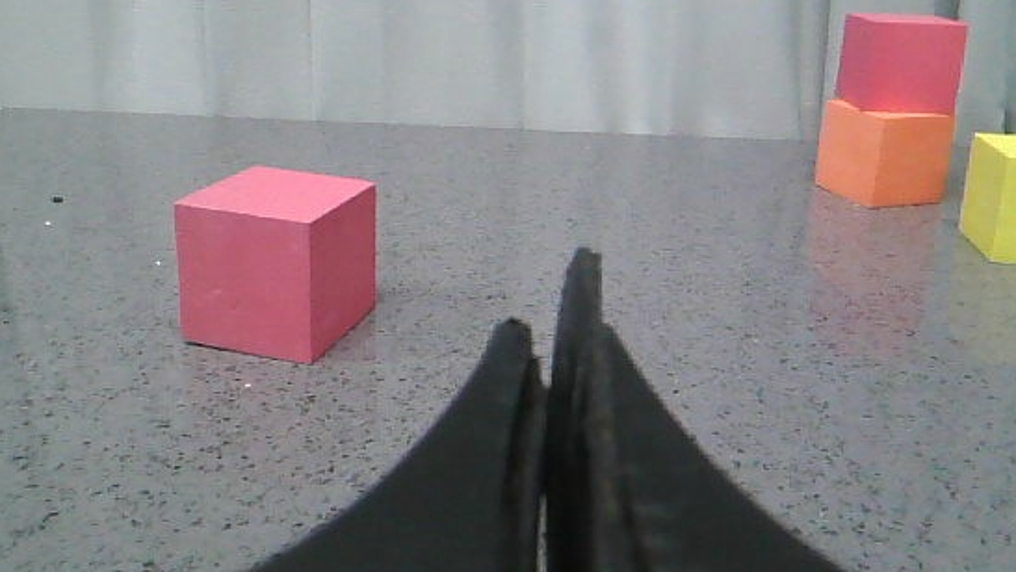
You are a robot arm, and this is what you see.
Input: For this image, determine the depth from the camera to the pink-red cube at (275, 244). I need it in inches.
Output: about 14.1 inches
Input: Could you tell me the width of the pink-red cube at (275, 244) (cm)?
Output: about 8.0 centimetres
